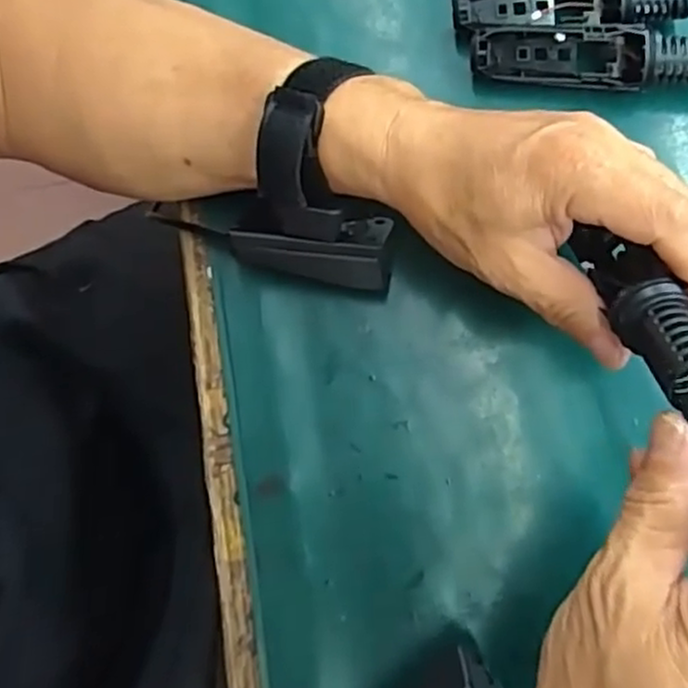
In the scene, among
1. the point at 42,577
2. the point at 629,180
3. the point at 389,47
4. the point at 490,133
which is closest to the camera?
the point at 629,180

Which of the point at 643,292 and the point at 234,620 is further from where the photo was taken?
the point at 234,620

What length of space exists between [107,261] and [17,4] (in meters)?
0.269

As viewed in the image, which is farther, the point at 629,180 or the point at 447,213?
the point at 447,213

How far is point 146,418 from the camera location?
0.500m

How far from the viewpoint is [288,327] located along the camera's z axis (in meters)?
0.351

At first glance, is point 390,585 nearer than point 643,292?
No

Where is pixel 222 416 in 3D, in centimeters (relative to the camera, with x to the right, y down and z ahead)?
(-5.1, 2.8, 35.0)

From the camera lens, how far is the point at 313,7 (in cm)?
38.4

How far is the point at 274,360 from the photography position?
34.9cm

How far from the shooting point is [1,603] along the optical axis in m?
0.415

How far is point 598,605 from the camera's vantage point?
0.719 ft

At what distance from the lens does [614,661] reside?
0.687ft

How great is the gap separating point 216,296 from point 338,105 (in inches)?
4.71

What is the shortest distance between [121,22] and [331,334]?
0.552ft

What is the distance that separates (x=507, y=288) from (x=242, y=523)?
154 millimetres

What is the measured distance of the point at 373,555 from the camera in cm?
32.7

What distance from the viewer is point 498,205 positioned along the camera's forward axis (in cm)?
25.6

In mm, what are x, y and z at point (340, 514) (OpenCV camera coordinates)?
(2, 68, 333)

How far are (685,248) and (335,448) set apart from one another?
0.175 meters

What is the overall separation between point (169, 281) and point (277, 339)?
0.236m

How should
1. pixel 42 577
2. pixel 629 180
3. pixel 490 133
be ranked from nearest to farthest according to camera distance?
1. pixel 629 180
2. pixel 490 133
3. pixel 42 577

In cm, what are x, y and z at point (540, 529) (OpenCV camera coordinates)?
(8.5, 7.5, 31.6)
